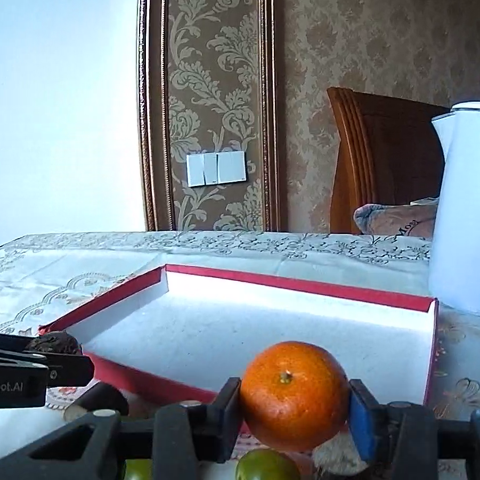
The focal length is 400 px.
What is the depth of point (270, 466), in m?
0.191
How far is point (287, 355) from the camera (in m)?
0.133
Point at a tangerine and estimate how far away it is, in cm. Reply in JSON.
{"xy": [295, 391], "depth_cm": 12.2}
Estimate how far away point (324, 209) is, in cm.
137.9
